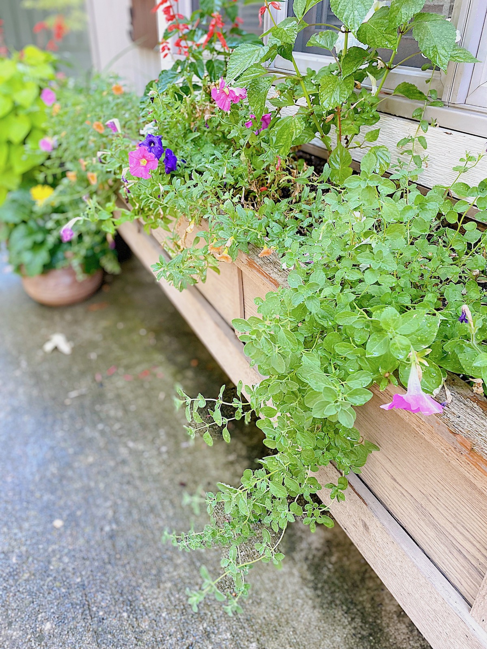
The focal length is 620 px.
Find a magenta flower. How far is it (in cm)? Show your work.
Location: (415, 397)
Endpoints: (407, 391), (440, 414)
Apparent span = √((440 - 407)² + (414 - 391)²) = 40 px
Real span ≈ 4.7 cm
Depth = focal length × real span / apparent span = 620 × 4.7 / 40 = 72.8 cm
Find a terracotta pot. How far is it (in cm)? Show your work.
Location: (61, 287)
Endpoints: (24, 289), (100, 283)
Apparent span = √((100 - 24)² + (289 - 283)²) = 76 px
Real span ≈ 29.4 cm
Depth = focal length × real span / apparent span = 620 × 29.4 / 76 = 239.8 cm
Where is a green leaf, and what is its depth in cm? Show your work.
Location: (435, 37)
Endpoints: (423, 13), (446, 68)
Apparent span = √((446 - 423)² + (68 - 13)²) = 60 px
Real span ≈ 8.6 cm
Depth = focal length × real span / apparent span = 620 × 8.6 / 60 = 88.9 cm
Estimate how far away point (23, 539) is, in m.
1.465
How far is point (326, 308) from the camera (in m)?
0.862
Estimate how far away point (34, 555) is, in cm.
142.3
